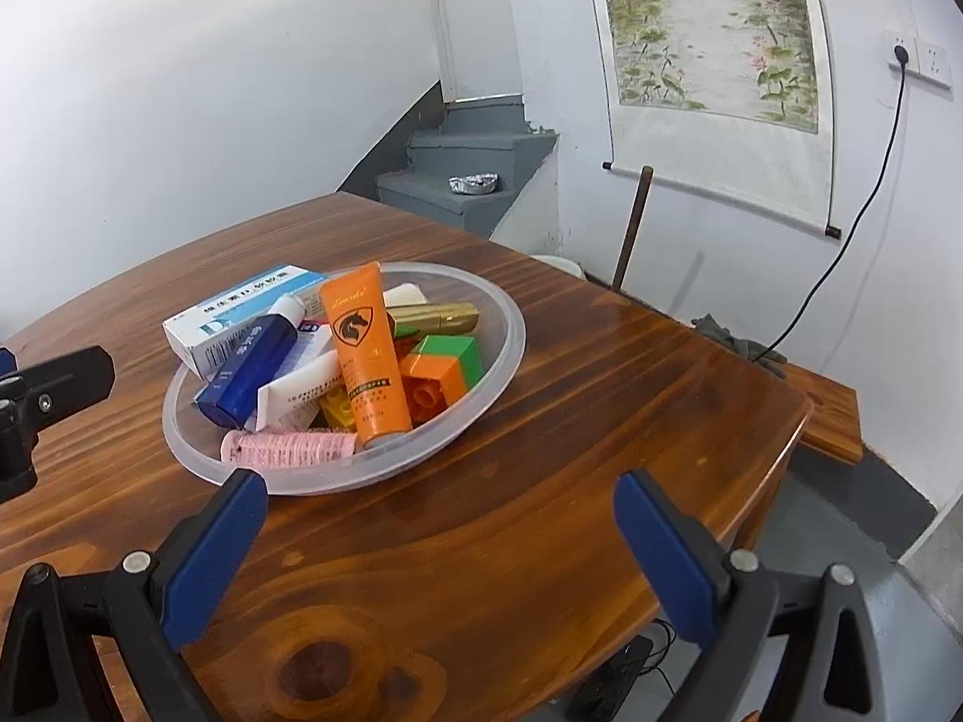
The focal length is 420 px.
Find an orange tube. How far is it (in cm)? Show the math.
Position in the image: (367, 357)
Opposite edges: (338, 361), (395, 347)
Size in pixels = √((395 - 338)² + (361 - 347)²) = 59 px
True size ≈ 3.0 cm
Depth = focal length · true size / size in pixels = 420 · 3.0 / 59 = 21.4 cm
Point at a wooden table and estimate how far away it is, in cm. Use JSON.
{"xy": [583, 432], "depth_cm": 20.1}
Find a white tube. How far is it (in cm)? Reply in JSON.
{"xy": [302, 390], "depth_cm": 19.3}
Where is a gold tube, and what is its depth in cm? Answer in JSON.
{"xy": [434, 316], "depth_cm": 25.6}
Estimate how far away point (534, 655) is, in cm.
11.4
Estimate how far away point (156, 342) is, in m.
0.38
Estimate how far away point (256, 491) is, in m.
0.10
